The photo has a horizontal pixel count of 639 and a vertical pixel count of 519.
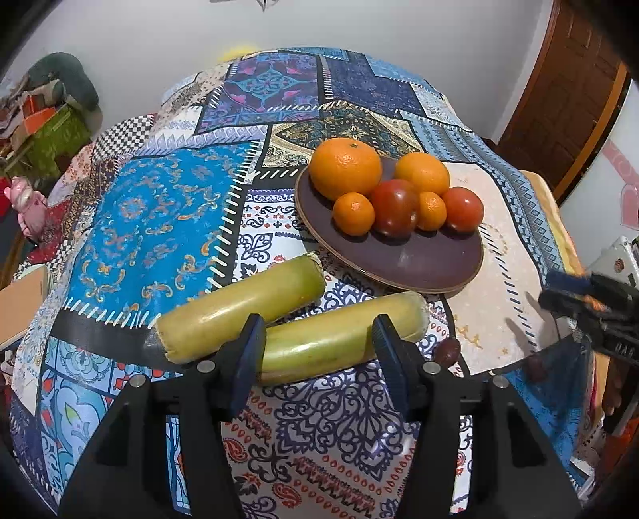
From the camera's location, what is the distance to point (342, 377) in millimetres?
136

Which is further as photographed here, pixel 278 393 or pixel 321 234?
pixel 321 234

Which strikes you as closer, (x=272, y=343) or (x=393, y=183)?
(x=272, y=343)

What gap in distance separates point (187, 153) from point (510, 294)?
427 mm

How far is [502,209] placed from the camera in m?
0.264

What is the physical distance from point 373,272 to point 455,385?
10.9cm

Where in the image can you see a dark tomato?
(393,208)

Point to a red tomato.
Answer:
(463, 209)

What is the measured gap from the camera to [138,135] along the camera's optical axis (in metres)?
0.526

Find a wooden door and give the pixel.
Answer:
(559, 100)

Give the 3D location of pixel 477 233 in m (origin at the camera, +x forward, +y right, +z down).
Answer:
(0.224, 0.169, -0.025)

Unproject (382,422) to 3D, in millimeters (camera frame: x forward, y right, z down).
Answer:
(117, 36, 97)

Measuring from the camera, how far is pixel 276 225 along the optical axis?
8.08 inches

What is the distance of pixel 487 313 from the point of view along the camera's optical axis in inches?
7.11

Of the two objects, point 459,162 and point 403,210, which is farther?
point 459,162

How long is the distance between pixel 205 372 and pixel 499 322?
0.230 m

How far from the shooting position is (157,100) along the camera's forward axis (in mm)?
911

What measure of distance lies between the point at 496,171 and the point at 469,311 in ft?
0.890

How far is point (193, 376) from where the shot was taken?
67 millimetres

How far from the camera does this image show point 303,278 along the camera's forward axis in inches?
6.00

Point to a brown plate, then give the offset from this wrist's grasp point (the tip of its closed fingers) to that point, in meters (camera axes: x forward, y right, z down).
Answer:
[419, 259], offset (0.074, 0.088, -0.033)
